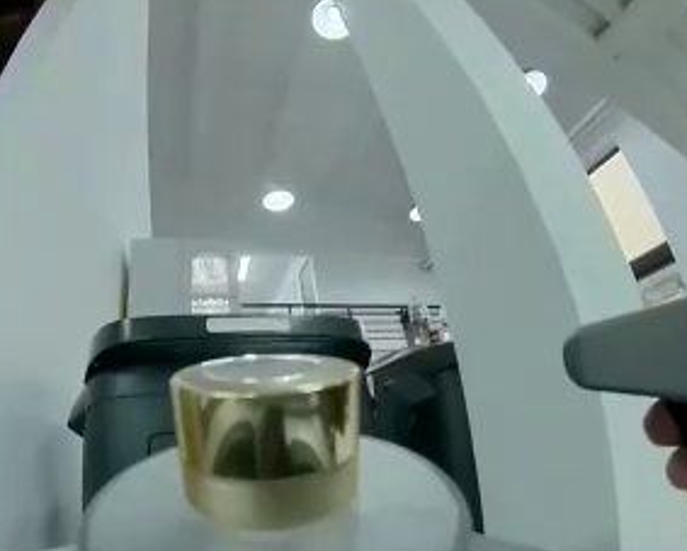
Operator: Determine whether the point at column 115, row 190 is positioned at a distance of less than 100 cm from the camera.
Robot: No
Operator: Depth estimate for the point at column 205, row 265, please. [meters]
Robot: 1.729 m
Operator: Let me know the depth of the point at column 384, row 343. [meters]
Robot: 6.481 m
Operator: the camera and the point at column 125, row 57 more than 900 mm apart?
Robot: Yes
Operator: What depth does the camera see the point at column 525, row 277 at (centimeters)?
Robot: 51.2 cm
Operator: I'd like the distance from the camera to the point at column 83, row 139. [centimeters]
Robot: 95.0 cm
